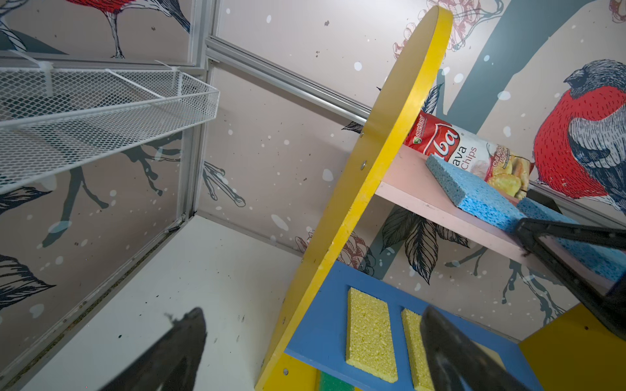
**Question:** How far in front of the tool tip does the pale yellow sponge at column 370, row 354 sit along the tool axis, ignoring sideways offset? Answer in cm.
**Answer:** 12.8 centimeters

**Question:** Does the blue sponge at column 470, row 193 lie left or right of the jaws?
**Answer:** right

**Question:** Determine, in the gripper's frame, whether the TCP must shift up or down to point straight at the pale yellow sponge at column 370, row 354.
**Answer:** down

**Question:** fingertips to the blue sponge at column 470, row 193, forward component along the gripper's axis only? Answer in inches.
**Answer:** 4.6 inches

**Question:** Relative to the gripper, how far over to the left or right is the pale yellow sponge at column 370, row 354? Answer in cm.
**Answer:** right 9.0 centimeters

